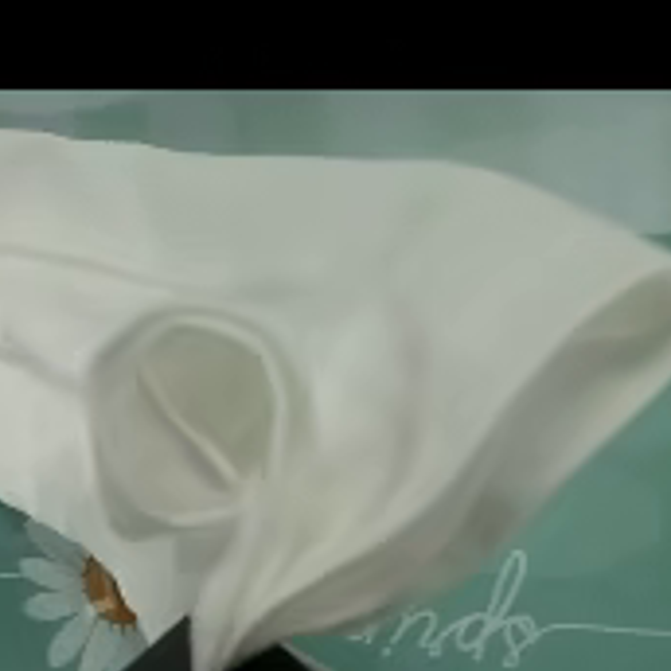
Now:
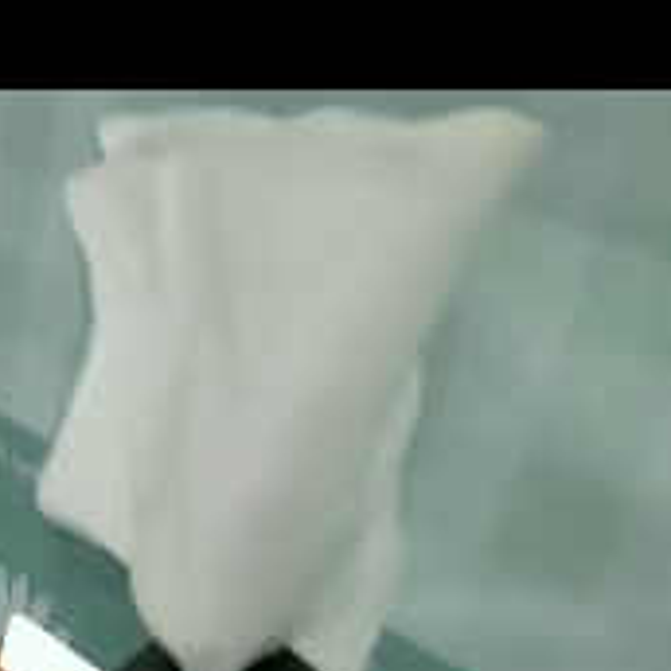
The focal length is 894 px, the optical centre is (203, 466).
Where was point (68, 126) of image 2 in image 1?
out of view
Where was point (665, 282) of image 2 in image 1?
out of view
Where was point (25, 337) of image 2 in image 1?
out of view
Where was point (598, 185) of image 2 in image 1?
out of view
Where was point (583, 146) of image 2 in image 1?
out of view
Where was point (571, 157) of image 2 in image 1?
out of view
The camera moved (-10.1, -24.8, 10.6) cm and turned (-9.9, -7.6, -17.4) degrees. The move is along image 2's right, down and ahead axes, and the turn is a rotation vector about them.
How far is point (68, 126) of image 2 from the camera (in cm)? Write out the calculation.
In image 1: out of view, so can't triangulate
Depth ≈ 42.9 cm
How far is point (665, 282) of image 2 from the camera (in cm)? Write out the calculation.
In image 1: out of view, so can't triangulate
Depth ≈ 26.5 cm
